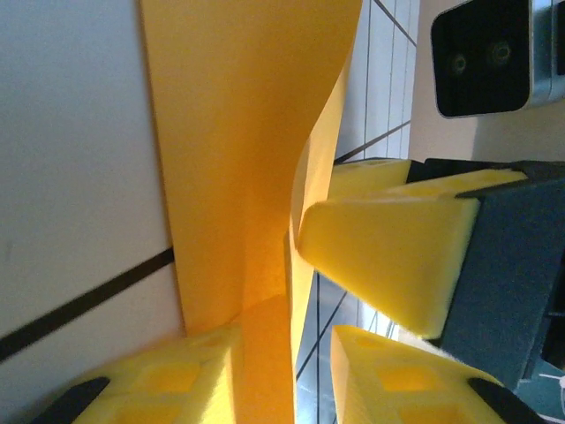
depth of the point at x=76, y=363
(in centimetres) 6.6 centimetres
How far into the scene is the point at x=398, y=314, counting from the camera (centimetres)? 8.1 centimetres
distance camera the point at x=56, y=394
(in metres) 0.063 metres
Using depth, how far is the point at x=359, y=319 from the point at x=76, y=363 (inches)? 11.2 inches
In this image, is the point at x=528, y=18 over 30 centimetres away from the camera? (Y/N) N
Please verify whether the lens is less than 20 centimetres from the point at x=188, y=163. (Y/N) Y
